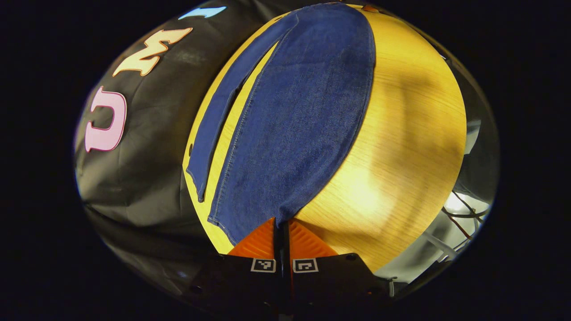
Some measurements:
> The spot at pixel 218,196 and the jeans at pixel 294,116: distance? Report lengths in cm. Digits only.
22
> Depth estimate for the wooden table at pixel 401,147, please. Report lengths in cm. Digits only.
8
